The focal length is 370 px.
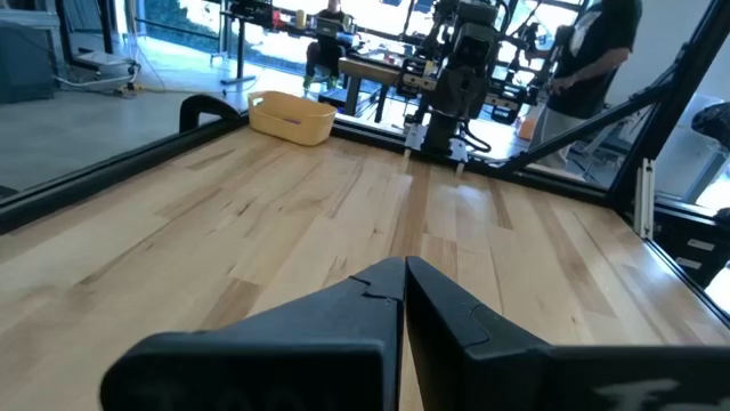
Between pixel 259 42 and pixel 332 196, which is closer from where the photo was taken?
pixel 332 196

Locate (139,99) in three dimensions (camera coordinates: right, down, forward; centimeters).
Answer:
(-207.5, -99.1, 332.0)

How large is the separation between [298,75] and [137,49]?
171.8cm

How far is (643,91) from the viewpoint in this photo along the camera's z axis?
0.633m

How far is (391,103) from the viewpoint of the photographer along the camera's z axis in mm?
3130

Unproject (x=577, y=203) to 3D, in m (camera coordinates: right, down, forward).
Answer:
(0.400, -0.011, 0.703)

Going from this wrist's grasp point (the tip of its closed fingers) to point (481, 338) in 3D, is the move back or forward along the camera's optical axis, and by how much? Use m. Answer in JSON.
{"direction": "back", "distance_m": 0.049}

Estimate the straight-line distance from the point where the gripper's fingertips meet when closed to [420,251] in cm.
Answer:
32.9

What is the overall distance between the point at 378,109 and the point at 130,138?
1810 millimetres

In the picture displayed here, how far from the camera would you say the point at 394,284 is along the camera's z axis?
0.276 ft

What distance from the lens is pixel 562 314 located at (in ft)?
1.253

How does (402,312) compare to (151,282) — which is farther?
(151,282)

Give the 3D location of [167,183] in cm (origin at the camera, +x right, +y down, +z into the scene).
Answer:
(-24.6, -3.2, 44.8)

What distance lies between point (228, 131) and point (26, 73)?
3160 mm

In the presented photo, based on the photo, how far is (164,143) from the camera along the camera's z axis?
20.39 inches

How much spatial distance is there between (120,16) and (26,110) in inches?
69.33

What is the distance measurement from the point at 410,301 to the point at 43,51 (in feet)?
12.519

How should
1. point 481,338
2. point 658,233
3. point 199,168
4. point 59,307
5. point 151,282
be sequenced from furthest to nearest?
point 658,233 → point 199,168 → point 151,282 → point 59,307 → point 481,338

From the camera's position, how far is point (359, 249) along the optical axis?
0.410 meters

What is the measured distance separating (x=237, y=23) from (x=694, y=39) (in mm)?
4392

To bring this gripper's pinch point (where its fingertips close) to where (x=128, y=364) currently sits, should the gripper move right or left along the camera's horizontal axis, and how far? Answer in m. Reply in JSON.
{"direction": "left", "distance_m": 0.033}

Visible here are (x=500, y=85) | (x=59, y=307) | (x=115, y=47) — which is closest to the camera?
(x=59, y=307)

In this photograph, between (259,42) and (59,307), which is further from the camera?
(259,42)

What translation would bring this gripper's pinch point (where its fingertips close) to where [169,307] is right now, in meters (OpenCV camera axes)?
(-0.164, 0.057, 0.174)

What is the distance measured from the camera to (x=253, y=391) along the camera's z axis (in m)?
0.036

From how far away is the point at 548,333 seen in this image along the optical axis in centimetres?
34.9

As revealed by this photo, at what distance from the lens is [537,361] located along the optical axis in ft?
0.119
